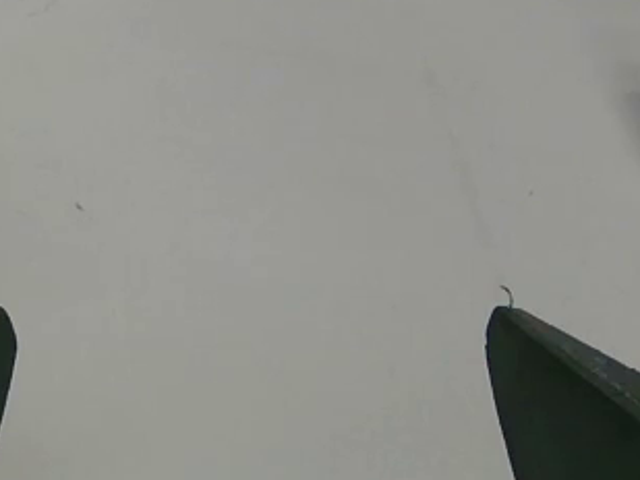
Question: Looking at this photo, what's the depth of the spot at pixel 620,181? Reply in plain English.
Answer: It's about 71.7cm away.

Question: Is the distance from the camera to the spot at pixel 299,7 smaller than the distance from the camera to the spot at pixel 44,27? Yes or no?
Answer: no

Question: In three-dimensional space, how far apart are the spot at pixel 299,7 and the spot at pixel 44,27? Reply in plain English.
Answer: Looks like 22.4cm.

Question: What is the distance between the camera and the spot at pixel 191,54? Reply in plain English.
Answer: Around 60.8cm.

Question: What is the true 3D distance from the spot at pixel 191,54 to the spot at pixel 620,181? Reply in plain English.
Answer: Around 38.1cm.

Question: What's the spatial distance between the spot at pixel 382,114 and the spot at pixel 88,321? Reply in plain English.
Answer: They're about 30.4cm apart.

